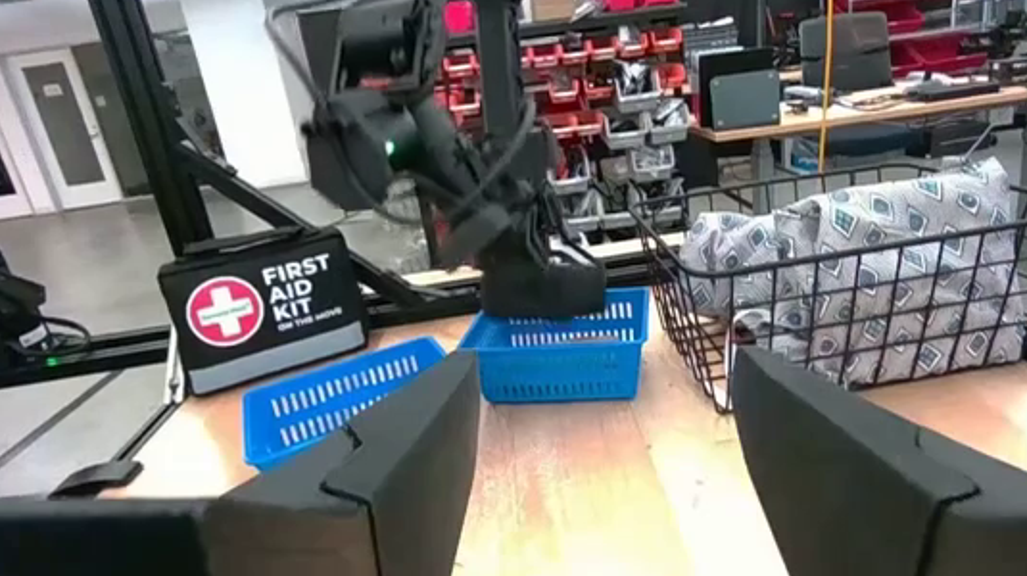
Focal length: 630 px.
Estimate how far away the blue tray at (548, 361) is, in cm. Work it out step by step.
True span ≈ 12.7 cm
Edges: (477, 350), (643, 342)
Span in pixels = √((643 − 477)² + (350 − 342)²) = 166 px
Depth = focal length × true span / span in pixels = 630 × 12.7 / 166 = 48.2 cm
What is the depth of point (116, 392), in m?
2.443
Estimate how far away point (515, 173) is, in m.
0.498
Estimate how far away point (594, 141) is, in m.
2.240
